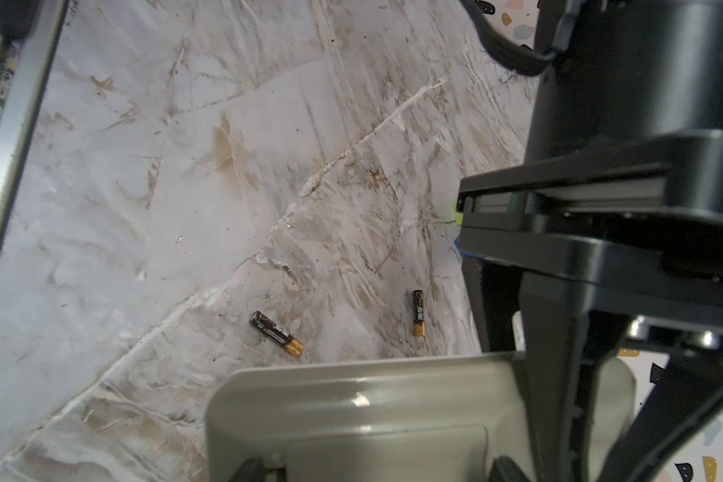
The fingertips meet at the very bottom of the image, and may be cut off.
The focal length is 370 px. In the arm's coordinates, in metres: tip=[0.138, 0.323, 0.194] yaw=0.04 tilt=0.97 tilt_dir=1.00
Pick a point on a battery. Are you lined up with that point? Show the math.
Battery: pixel (258, 319)
Spot straight below the gripper: (370, 476)
Offset right in the image: about 0.037 m (measured in the arm's xy plane; from this camera angle, the point appears left of the landing spot)
Offset up in the image: about 0.062 m
Image right, in the arm's axes = (cos(yaw), sin(yaw)) = (cos(0.04), sin(0.04)) = (0.999, 0.040)
Image up, in the arm's axes = (-sin(yaw), cos(yaw)) = (-0.040, 0.999)
Move = offset right * image right + offset up * image up = 0.037 * (0.999, 0.040) + 0.062 * (-0.040, 0.999) = (0.034, 0.063) m
Target = tip + move = (0.138, 0.323) + (0.034, 0.063) = (0.172, 0.386) m
Length of the move = sqrt(0.034^2 + 0.063^2) = 0.072 m
Lined up (within 0.02 m)? 0.072 >= 0.02, so no
